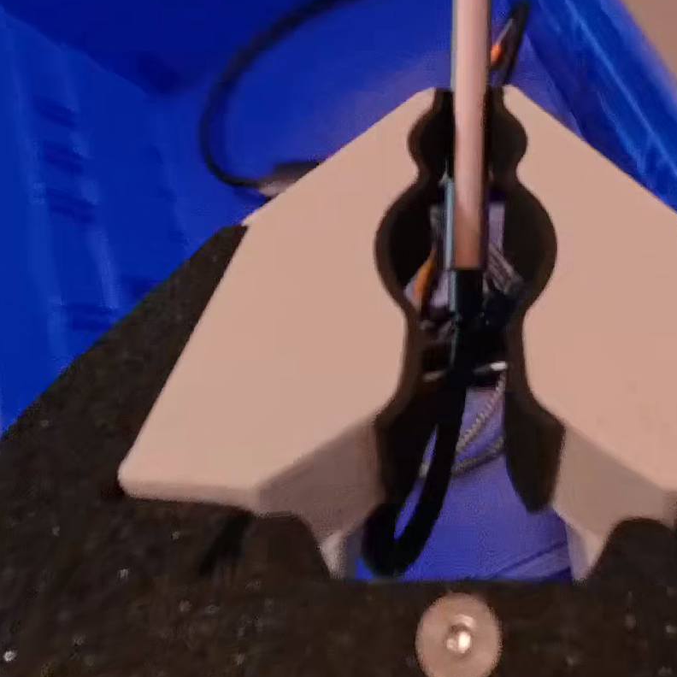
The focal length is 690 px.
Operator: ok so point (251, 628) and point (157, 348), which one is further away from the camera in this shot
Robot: Point (157, 348)
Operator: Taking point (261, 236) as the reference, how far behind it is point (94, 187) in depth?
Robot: About 19.9 centimetres
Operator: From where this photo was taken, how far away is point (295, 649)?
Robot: About 5.8 centimetres
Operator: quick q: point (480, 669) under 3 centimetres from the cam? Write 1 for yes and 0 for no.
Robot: 0
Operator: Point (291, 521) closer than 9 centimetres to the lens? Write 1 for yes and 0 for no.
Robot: 1
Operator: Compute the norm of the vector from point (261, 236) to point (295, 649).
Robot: About 5.4 centimetres
